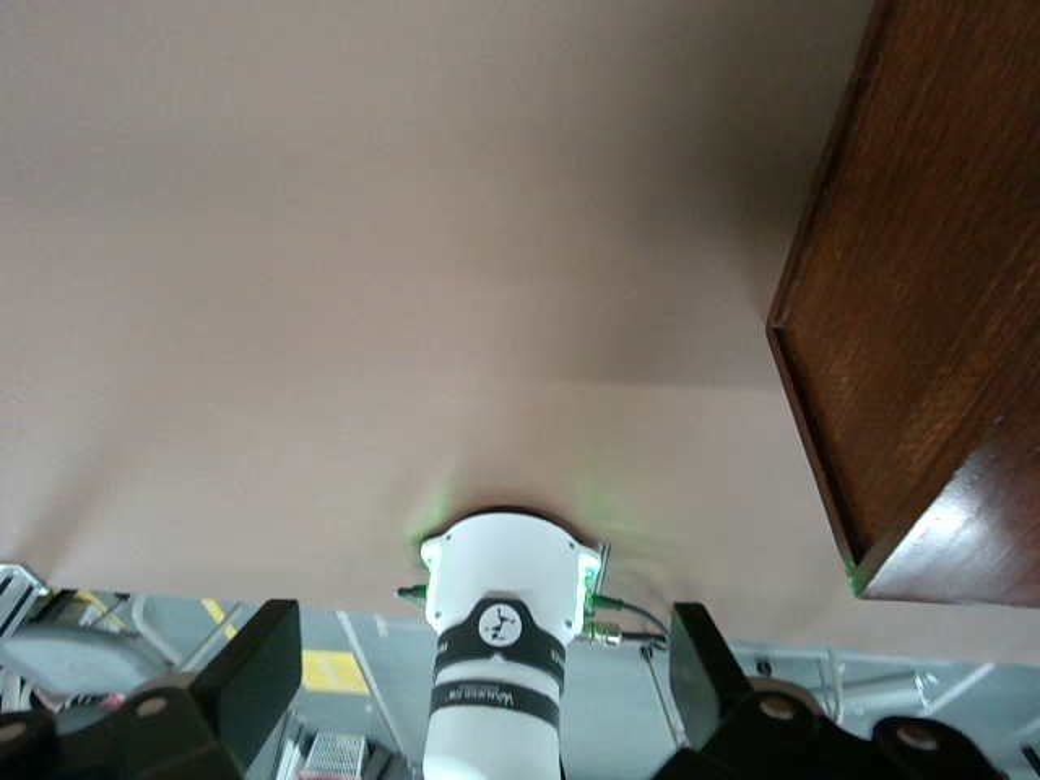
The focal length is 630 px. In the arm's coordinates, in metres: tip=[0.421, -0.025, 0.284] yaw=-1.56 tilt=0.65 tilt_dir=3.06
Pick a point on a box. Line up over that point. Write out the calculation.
Box: at (927, 325)
Going straight down, the gripper lands at: (539, 175)
Error right in the image ≈ 0.167 m
Error up in the image ≈ 0.003 m
Image right, in the arm's axes = (cos(yaw), sin(yaw)) = (cos(-1.56), sin(-1.56)) = (0.011, -1.000)
Image up, in the arm's axes = (-sin(yaw), cos(yaw)) = (1.000, 0.011)
Move = error right × image right + error up × image up = 0.167 × (0.011, -1.000) + 0.003 × (1.000, 0.011) = (0.005, -0.167) m
Target = tip + move = (0.421, -0.025) + (0.005, -0.167) = (0.426, -0.192) m
Distance to move = √(0.005² + (-0.167)²) = 0.167 m
Lined up already (within 0.02 m)? 0.167 ≥ 0.02, so no
